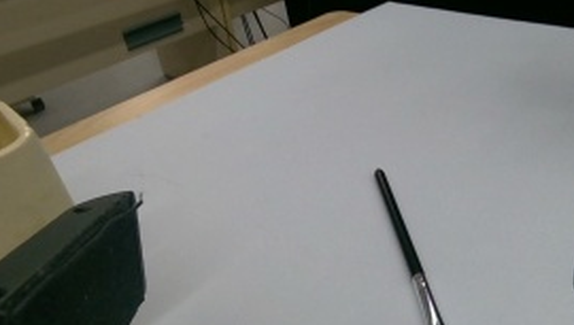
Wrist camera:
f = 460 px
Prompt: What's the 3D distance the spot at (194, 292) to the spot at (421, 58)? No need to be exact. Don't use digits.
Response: thirty-five centimetres

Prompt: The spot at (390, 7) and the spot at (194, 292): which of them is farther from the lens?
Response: the spot at (390, 7)

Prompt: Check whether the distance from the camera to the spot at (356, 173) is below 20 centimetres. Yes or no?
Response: no

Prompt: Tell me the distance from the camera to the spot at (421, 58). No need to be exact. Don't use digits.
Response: forty-eight centimetres

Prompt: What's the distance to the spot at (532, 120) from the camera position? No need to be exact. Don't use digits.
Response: thirty-five centimetres

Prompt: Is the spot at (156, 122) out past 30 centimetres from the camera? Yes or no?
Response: yes

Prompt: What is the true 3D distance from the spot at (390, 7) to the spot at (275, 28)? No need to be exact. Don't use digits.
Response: one hundred forty-eight centimetres

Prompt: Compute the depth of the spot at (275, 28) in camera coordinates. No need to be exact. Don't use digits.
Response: two hundred six centimetres

